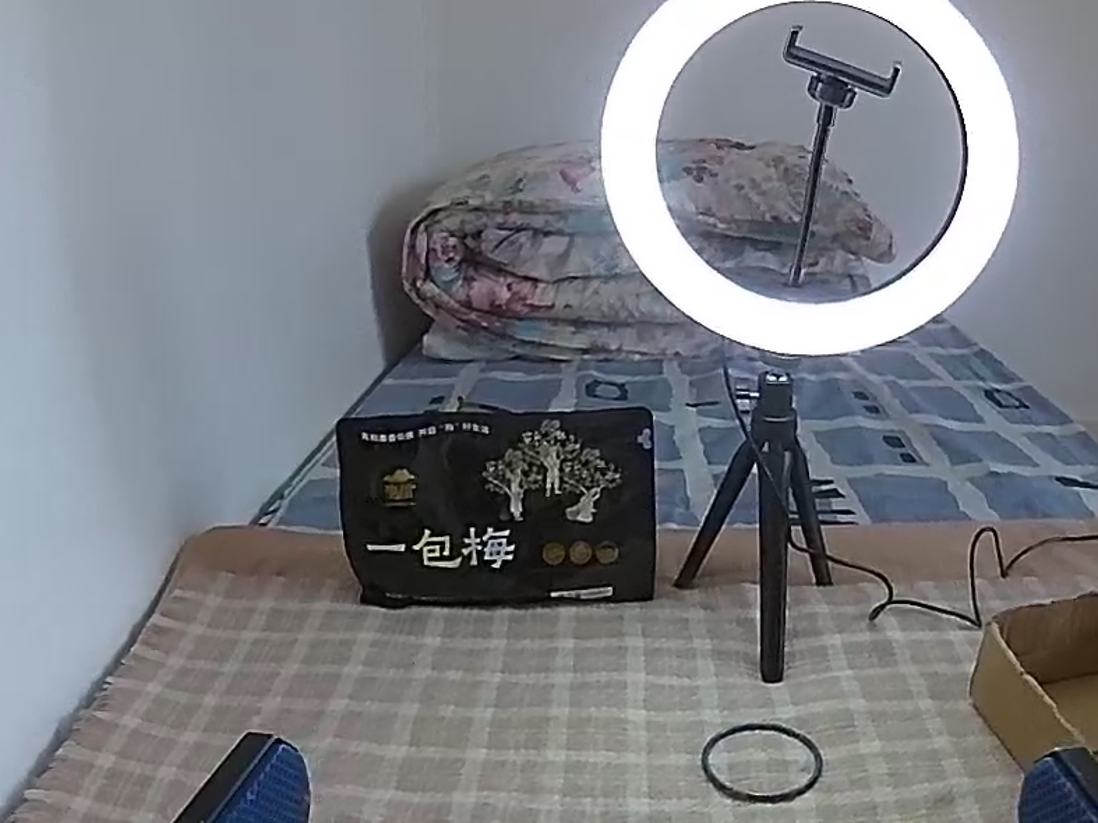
[INFO] the black bag at [479, 507] width estimate (cm): 14.2
[INFO] true length of the black bag at [479, 507] (cm): 23.3
